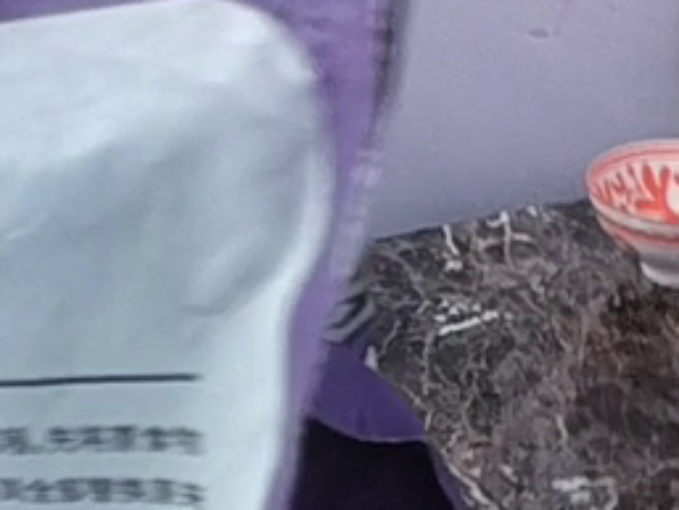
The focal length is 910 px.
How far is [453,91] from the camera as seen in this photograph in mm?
657

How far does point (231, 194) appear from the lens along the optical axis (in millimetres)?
63

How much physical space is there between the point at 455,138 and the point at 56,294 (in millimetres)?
618

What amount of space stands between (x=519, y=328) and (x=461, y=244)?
0.115 meters

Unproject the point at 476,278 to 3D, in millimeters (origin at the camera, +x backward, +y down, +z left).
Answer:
(-568, 14, -86)

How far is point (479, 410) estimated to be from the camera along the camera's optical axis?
0.448 m

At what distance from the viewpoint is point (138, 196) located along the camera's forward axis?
0.212 ft

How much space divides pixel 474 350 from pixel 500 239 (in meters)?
0.134

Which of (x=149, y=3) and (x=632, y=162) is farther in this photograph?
(x=632, y=162)

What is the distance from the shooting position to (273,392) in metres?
0.065

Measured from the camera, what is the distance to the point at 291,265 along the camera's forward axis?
0.207 feet

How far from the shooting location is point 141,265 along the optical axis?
0.066 metres

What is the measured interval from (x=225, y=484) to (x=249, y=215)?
2.3 cm

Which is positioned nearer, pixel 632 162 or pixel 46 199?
pixel 46 199

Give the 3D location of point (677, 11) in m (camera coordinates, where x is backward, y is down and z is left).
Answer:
(-0.654, -0.190, -0.261)

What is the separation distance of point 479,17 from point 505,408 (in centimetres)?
31.0

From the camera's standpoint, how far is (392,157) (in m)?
0.672

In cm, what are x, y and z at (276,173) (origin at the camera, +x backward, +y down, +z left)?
(-6.2, -0.6, 0.4)

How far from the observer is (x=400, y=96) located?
0.654m

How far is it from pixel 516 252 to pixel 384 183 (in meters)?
0.132
